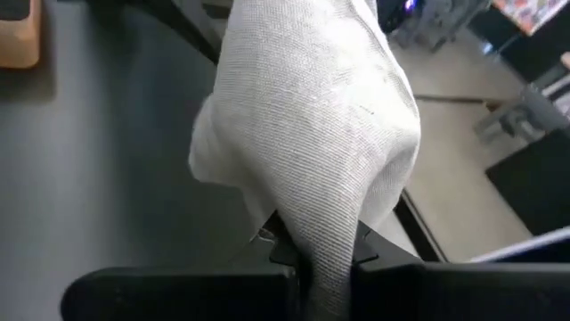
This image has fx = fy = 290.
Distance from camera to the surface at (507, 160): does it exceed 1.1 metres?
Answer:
Yes
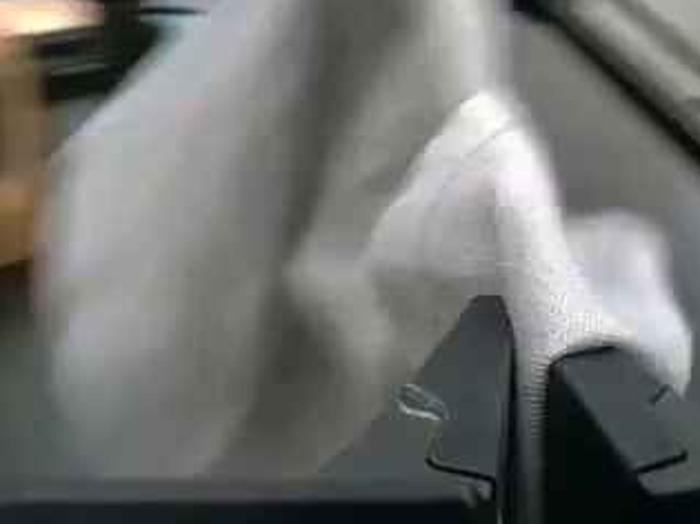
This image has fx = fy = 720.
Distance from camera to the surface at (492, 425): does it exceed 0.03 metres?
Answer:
Yes
